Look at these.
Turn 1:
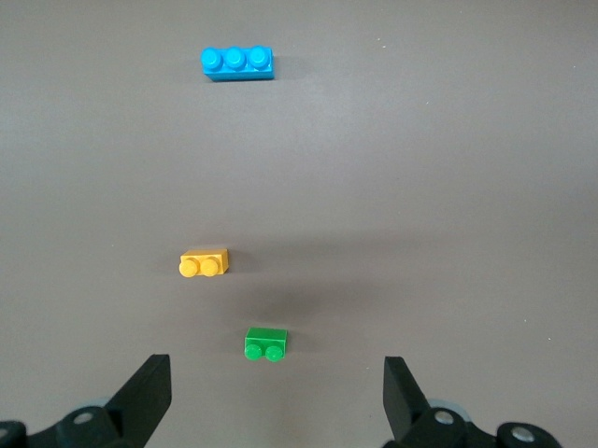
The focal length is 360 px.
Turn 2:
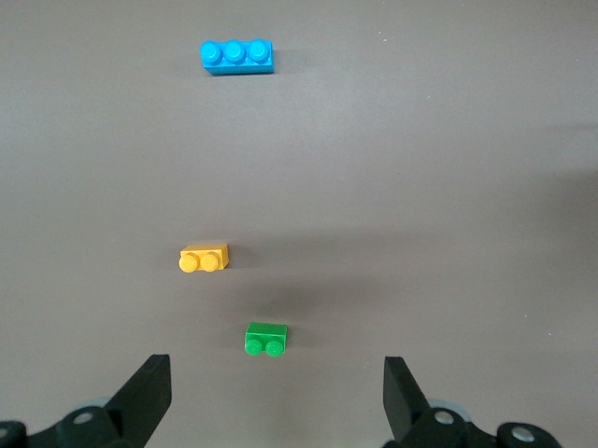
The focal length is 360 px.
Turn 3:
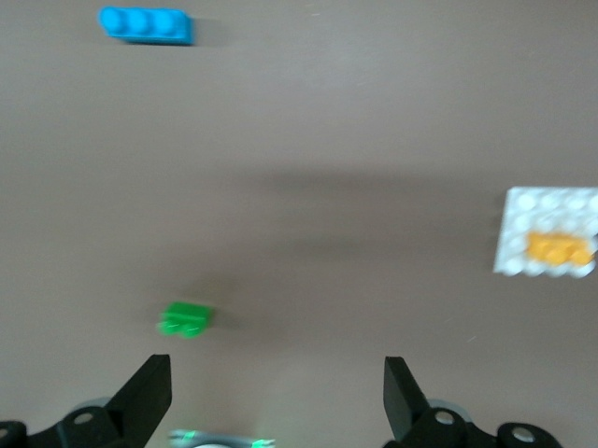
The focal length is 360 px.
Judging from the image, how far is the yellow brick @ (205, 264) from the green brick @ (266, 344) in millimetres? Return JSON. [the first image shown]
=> {"value_mm": 158}
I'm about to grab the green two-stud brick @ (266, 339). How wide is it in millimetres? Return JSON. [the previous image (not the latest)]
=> {"value_mm": 64}
